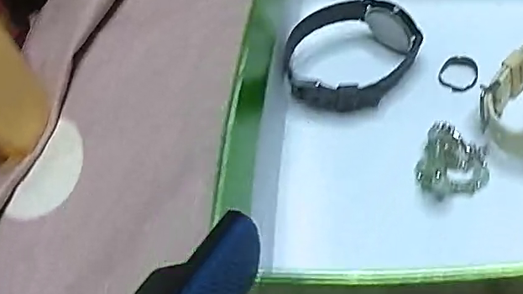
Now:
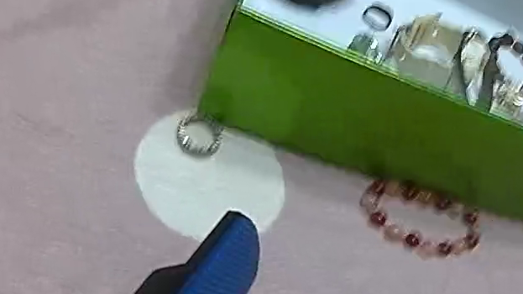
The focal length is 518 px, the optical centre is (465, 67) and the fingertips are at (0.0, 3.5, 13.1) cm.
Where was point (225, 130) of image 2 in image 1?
out of view
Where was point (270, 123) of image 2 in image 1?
out of view
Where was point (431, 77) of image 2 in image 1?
out of view
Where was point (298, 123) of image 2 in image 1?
out of view
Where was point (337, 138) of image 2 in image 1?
out of view
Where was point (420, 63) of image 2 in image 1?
[521, 143]
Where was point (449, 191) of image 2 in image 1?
out of view
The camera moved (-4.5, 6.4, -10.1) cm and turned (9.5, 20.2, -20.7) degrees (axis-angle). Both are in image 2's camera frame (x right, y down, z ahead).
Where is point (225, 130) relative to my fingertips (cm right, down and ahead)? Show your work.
Same point in image 1: out of view, so can't triangulate
Depth ≈ 23.0 cm
Right of the camera ≈ -11.6 cm
Down from the camera ≈ 3.0 cm
From the fingertips = (right, down, depth) - fingertips = (-11.6, 3.0, 23.0) - (0.0, 3.5, 13.1) = (-11.6, -0.5, 9.9) cm
Between the fingers? no
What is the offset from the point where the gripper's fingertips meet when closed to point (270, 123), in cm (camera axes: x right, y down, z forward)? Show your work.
Same point in image 1: out of view, so can't triangulate
Depth ≈ 23.1 cm
Right of the camera ≈ -9.2 cm
Down from the camera ≈ 2.7 cm
From the fingertips = (right, down, depth) - fingertips = (-9.2, 2.7, 23.1) - (0.0, 3.5, 13.1) = (-9.2, -0.8, 10.0) cm
Between the fingers? no
